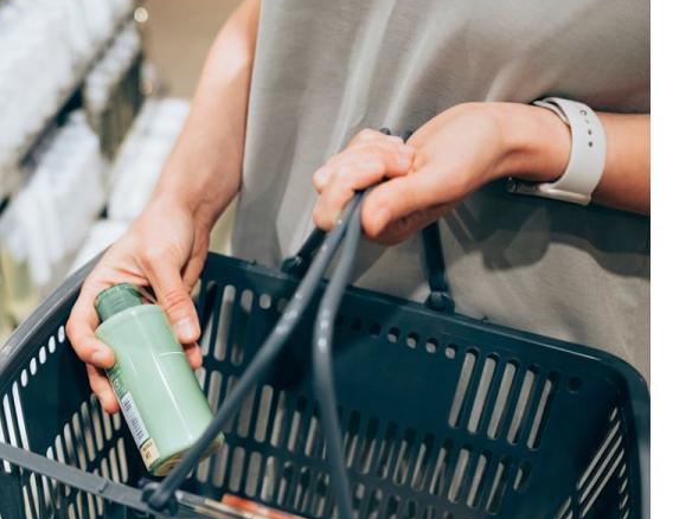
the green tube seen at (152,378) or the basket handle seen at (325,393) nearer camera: basket handle
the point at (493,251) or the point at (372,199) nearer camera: point at (372,199)
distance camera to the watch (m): 0.77
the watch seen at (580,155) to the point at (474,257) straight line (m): 0.13
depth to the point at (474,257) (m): 0.88
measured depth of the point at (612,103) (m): 0.80
